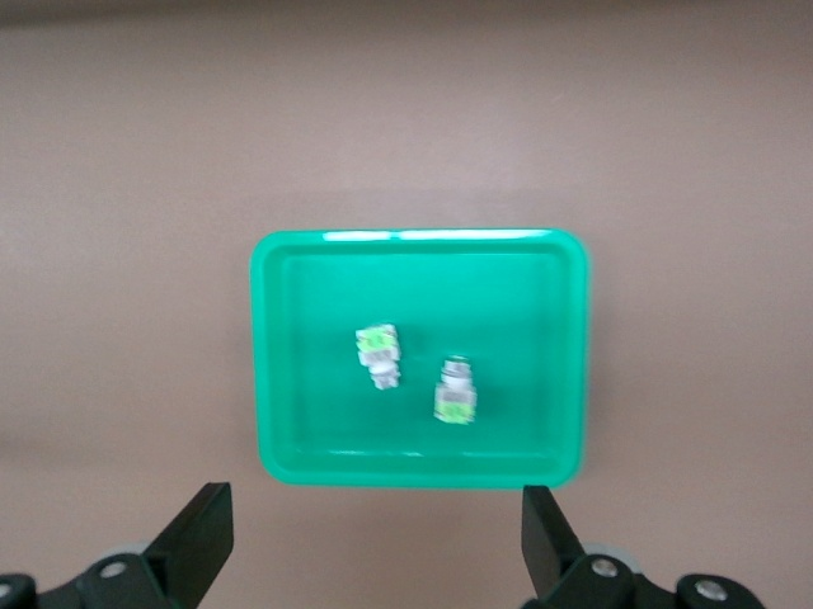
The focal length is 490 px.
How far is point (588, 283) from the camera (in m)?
0.502
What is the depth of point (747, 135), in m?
0.478
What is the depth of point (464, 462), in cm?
52.0
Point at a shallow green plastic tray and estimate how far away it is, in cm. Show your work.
Location: (286, 381)
Edge pixels: (253, 361), (587, 358)
Apparent size = √((587 - 253)² + (361 - 358)²) = 334 px
Real size ≈ 33.7 cm
Distance = focal length × real size / apparent size = 490 × 33.7 / 334 = 49.4 cm
